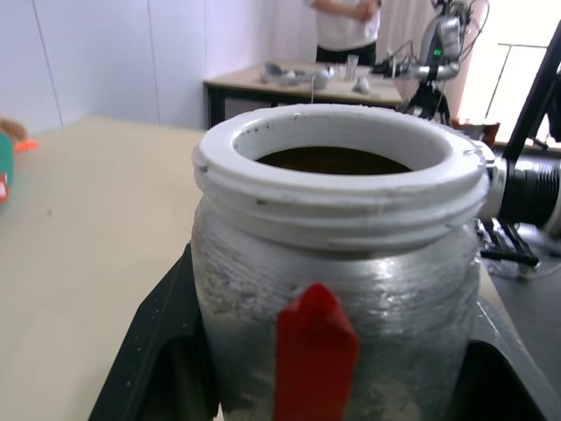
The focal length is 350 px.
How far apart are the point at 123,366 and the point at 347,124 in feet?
0.197

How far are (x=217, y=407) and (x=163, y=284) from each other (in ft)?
0.086

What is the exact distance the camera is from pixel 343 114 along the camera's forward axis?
69 mm

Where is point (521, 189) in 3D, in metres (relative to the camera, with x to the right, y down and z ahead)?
(0.227, -0.022, 0.320)

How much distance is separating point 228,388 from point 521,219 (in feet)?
1.206

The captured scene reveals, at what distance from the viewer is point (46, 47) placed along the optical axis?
2.249ft

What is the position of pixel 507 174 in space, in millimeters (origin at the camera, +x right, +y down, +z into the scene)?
(216, -36, 322)

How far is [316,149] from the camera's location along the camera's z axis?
0.237 feet

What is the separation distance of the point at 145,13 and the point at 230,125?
1.032 meters

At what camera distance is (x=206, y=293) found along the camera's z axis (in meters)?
0.060

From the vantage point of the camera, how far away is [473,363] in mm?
62

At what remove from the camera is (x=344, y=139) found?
7.1 centimetres

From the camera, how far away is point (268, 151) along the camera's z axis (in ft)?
0.230

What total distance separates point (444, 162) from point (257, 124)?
3.5 centimetres

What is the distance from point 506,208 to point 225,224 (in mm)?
353

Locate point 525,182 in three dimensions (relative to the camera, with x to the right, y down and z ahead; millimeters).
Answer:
(231, -28, 319)

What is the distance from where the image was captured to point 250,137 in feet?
0.219

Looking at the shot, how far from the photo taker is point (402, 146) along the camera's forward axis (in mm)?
67
